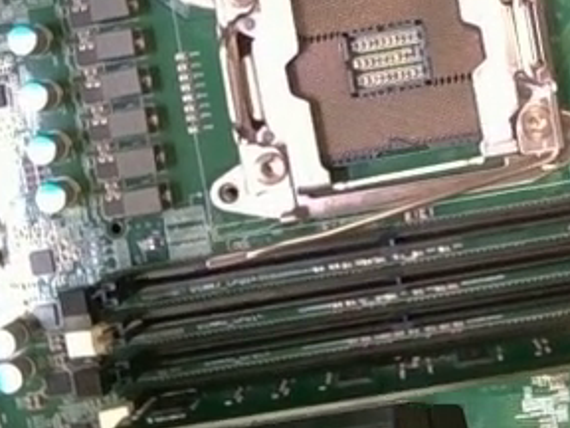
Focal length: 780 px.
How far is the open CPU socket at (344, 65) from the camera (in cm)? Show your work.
Actual size ~ 8.4 cm
Edge pixels: (224, 84), (544, 34)
Size in the image = sqrt((544 - 224)**2 + (84 - 34)**2) = 324 px
Depth = focal length * actual size / size in the image = 780 * 8.4 / 324 = 20.2 cm
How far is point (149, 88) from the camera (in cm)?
20.8
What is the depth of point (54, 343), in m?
0.211
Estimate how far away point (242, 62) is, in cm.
20.5
